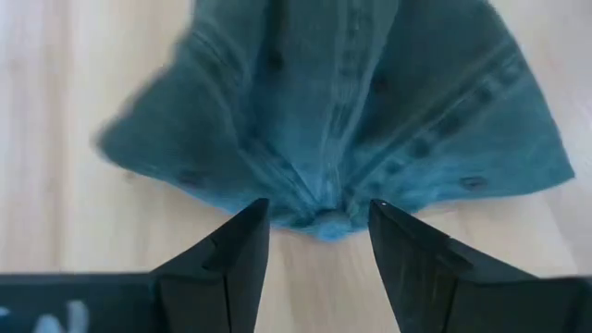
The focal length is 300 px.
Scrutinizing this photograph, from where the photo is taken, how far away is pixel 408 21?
129mm

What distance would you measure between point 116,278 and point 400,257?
7.1 centimetres

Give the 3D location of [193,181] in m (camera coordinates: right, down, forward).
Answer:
(-0.041, 0.007, 0.124)

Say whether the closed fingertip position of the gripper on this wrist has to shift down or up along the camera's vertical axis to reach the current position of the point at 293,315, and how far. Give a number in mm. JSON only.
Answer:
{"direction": "down", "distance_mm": 47}

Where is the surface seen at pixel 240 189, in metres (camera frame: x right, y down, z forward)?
(-0.023, 0.010, 0.131)

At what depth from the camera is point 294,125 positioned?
12.3 centimetres

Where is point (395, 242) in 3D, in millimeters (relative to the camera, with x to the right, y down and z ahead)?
(29, 22, 86)

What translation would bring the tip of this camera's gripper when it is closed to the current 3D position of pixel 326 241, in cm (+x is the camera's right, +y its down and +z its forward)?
(0.4, 1.7, 3.2)

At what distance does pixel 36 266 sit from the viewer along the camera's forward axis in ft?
0.43

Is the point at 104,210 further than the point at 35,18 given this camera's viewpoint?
No

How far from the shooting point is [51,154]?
0.15 metres

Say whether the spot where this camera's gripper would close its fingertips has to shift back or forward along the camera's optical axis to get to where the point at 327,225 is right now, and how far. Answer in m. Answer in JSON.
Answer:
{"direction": "forward", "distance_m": 0.025}

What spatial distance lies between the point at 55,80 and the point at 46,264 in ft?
0.31

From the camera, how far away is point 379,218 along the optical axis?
3.84 inches

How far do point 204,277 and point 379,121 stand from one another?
0.10 m

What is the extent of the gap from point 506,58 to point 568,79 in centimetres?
10.7

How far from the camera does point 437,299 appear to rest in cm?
6.7

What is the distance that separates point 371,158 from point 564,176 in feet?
0.28

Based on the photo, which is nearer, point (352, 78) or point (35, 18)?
point (352, 78)

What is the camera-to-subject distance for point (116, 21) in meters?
0.17

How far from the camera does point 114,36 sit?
17.2 cm

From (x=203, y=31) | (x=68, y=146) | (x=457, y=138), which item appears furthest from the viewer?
(x=68, y=146)

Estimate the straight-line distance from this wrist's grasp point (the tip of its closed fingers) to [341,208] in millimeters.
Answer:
28

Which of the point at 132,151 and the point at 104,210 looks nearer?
the point at 132,151

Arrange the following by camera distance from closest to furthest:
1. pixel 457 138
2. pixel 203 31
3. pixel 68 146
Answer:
pixel 203 31, pixel 457 138, pixel 68 146

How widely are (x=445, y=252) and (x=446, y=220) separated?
0.300 feet

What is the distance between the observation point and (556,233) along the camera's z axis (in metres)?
0.15
